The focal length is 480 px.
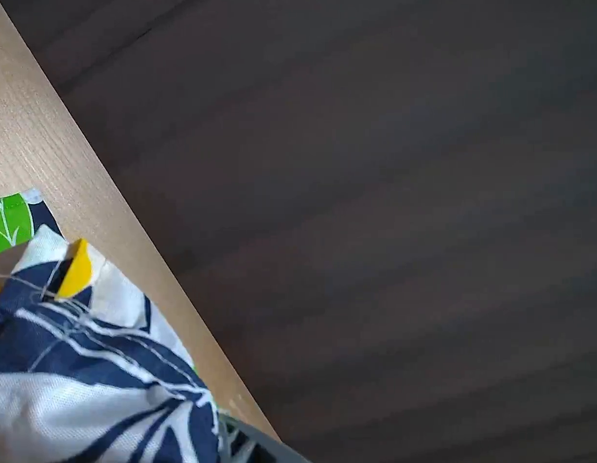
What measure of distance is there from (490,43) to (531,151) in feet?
0.711

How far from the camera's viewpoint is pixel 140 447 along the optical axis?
0.090m

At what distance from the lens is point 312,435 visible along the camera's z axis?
126.3cm

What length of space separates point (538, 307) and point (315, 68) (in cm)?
69.4

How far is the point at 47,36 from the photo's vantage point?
2.767 ft

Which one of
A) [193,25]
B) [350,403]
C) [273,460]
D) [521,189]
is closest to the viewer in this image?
[273,460]

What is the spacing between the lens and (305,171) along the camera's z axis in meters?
0.962

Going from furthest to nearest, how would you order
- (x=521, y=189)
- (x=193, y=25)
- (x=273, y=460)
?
(x=521, y=189)
(x=193, y=25)
(x=273, y=460)

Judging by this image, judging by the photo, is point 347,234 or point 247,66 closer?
point 247,66

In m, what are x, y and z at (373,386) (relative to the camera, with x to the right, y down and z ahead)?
(0.196, 0.381, 1.176)

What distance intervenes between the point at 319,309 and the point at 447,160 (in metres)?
0.416

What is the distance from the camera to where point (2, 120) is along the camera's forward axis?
326 millimetres

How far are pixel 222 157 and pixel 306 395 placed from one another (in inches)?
25.61

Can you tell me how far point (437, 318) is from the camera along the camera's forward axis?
107.9cm

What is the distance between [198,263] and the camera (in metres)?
1.063

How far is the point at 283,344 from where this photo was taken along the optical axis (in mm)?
1145

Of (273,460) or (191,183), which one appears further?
(191,183)

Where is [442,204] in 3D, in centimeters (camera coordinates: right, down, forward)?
(28.6, -5.6, 97.8)

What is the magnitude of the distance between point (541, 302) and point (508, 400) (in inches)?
11.43

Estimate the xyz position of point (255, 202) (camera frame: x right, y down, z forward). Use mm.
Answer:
(-84, -64, 991)

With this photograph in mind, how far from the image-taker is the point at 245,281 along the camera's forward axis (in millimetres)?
1078

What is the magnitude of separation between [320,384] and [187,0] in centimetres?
90.6

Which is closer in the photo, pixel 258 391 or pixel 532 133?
pixel 532 133
